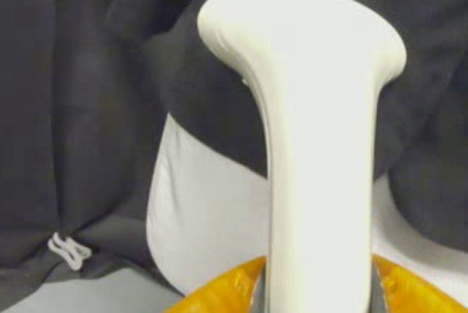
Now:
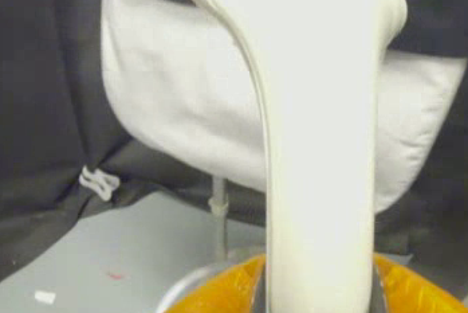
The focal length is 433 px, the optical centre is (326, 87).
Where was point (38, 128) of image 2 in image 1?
[13, 187]
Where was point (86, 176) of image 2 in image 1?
[56, 242]
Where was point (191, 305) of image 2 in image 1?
on the gripper
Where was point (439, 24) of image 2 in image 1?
out of view
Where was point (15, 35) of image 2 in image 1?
[6, 88]
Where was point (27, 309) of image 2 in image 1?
out of view
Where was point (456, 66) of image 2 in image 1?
out of view
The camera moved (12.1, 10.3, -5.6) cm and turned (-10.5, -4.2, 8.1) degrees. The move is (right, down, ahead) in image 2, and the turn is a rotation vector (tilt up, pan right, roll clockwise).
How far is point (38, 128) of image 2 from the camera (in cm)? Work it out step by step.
In image 1: (13, 187)
Lens distortion: too large to triangulate
Depth by eye ≈ 105.2 cm
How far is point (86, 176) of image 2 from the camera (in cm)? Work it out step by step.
In image 1: (56, 242)
Lens distortion: too large to triangulate
Depth by eye ≈ 126.8 cm
